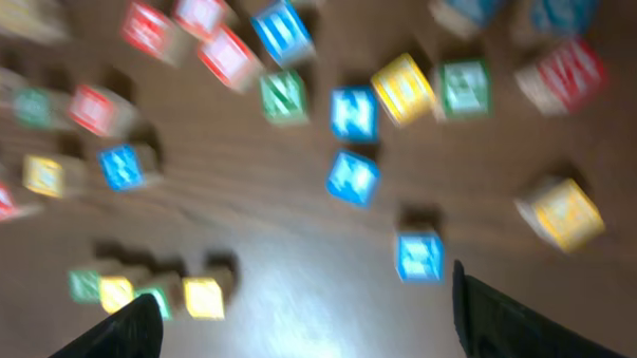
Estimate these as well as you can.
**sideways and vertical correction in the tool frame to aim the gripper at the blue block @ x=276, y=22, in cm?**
left 1.5; up 7.8

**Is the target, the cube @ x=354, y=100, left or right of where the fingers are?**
right

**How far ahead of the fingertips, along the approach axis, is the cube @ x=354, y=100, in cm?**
17.3

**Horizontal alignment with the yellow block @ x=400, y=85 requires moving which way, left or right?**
right

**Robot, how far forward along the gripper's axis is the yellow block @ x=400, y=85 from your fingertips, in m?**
0.171

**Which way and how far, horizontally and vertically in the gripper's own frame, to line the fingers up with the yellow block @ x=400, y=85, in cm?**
right 7.1; up 3.8

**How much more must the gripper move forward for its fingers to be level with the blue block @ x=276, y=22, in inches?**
7.8

